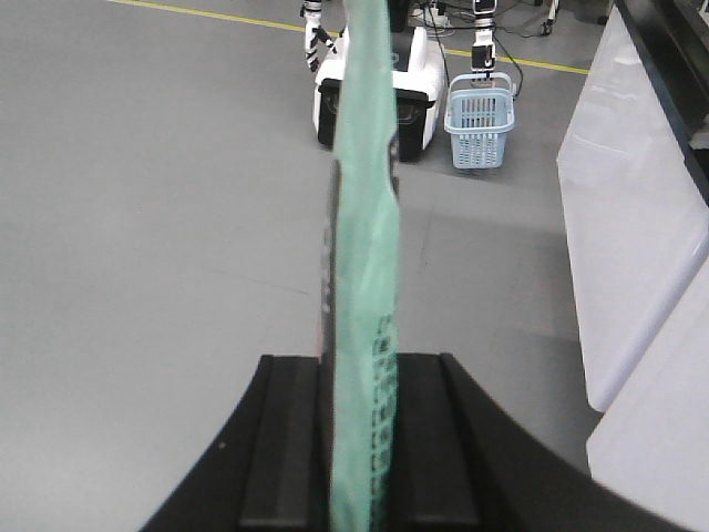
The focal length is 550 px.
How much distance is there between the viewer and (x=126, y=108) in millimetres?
2279

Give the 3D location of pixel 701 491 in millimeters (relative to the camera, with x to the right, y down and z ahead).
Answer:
(396, 277, 627)

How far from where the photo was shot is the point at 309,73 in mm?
2662

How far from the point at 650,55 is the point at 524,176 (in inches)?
45.89

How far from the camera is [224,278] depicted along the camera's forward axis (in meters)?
1.571

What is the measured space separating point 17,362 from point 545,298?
1391mm

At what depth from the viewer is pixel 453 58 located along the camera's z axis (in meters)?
2.965

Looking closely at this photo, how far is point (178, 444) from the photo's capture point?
118.6cm

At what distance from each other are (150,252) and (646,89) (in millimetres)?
1335

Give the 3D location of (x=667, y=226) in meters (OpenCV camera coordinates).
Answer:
(0.453, -0.033, 0.799)

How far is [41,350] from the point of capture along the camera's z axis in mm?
1343

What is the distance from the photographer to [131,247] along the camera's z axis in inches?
64.68

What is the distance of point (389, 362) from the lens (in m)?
0.092

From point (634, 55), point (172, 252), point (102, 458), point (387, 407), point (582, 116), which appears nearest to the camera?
point (387, 407)

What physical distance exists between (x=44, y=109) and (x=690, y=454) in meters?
2.414

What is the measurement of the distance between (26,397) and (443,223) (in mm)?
1271

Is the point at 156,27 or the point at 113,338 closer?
the point at 113,338

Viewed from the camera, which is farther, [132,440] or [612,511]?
[132,440]

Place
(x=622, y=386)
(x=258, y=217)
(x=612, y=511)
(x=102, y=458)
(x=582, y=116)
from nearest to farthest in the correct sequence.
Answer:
1. (x=612, y=511)
2. (x=622, y=386)
3. (x=102, y=458)
4. (x=582, y=116)
5. (x=258, y=217)

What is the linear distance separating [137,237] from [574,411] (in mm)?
1310

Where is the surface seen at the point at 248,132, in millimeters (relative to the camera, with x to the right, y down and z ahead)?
(-427, -471, 2203)

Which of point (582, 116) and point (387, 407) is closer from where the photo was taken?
point (387, 407)

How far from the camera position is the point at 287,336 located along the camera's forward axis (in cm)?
142.9
